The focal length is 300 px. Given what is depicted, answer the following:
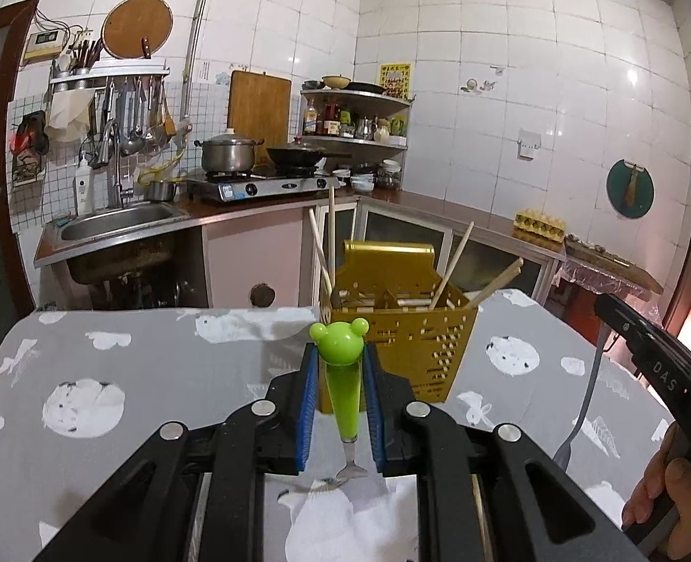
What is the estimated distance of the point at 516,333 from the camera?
1.562 feet

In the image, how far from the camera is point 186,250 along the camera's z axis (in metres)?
1.052

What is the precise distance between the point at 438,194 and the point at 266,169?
1.119m

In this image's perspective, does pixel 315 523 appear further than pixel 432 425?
Yes

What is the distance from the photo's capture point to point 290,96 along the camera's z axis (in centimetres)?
161.6

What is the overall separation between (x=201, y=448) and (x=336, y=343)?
0.065 meters

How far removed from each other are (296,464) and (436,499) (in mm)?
33

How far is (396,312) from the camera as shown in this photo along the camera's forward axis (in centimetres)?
26.2

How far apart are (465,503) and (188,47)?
1747 millimetres

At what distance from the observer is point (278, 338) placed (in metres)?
0.398

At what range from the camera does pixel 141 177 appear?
1.089 metres

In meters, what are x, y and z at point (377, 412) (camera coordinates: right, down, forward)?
(0.009, 0.036, 0.077)

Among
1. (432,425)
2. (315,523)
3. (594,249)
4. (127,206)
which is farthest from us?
(594,249)

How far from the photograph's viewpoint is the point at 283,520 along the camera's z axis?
7.18 inches

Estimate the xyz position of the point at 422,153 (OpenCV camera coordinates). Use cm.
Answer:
(52.4, -86.2, 186.9)

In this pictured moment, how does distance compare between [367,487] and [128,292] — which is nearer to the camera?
[367,487]

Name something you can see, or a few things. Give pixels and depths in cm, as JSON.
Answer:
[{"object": "yellow perforated utensil holder", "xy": [402, 338], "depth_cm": 27.4}, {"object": "sink", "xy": [111, 216], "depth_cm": 90.4}, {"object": "green fork", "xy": [342, 396], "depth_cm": 12.3}, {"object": "grey cloth", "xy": [145, 357], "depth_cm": 31.7}]

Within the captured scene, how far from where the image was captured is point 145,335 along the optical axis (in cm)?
35.4
